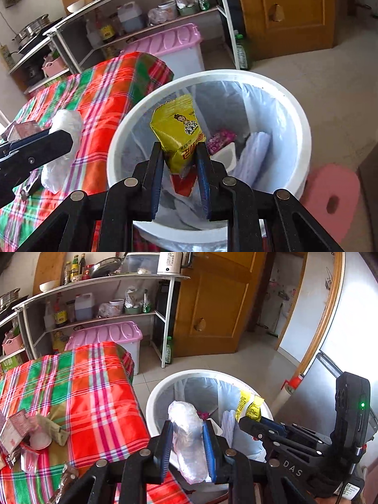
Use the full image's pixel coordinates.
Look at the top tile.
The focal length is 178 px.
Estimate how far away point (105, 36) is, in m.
1.182
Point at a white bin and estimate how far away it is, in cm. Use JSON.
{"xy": [299, 112], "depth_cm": 16.2}
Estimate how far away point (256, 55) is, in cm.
109.2
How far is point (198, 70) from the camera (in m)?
0.982
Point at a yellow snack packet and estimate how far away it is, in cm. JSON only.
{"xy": [179, 134], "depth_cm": 10.7}
